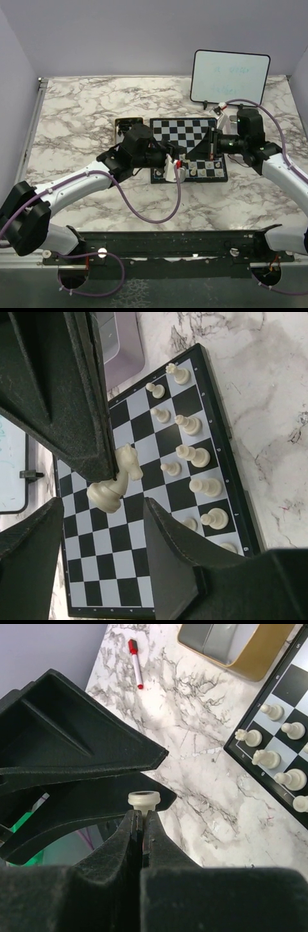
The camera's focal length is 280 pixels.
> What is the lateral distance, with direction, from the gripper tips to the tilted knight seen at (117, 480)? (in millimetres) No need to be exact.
8 millimetres right
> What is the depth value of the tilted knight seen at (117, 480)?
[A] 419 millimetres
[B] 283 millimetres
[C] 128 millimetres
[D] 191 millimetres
C
